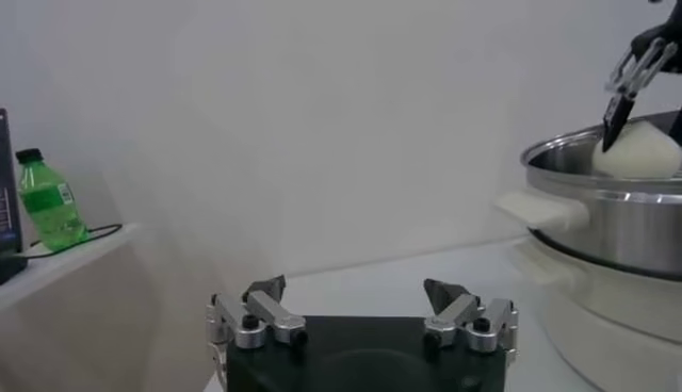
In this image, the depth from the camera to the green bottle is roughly 0.561 meters.
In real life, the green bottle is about 0.173 meters long.
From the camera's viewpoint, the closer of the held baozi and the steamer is the steamer.
